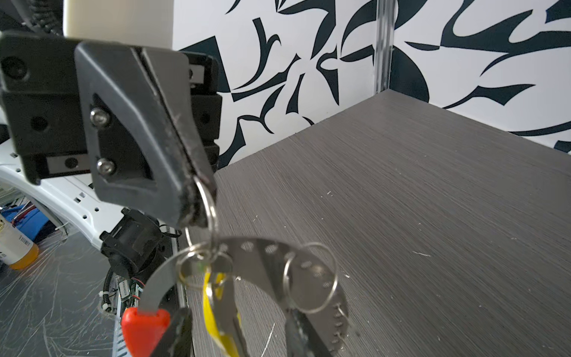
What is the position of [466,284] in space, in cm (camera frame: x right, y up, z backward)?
(23.9, -13.5, -39.4)

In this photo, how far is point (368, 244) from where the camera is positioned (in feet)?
1.492

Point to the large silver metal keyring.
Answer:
(259, 250)

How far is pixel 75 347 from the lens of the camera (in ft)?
1.215

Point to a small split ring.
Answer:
(208, 201)

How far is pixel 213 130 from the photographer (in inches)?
6.09

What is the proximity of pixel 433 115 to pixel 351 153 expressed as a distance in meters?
0.233

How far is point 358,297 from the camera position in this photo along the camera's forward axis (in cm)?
39.3

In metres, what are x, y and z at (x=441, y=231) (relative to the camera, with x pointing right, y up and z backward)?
(0.243, -0.080, -0.456)

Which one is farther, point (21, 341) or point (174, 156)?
point (21, 341)

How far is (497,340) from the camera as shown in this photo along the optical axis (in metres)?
0.345

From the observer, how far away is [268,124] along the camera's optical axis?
772mm

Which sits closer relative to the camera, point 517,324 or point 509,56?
point 517,324

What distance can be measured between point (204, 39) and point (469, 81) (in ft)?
2.051

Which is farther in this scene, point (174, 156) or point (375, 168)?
point (375, 168)

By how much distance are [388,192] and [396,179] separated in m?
0.041

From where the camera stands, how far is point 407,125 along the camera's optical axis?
68.7 centimetres

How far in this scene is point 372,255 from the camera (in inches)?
17.29

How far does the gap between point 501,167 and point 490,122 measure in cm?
16.5
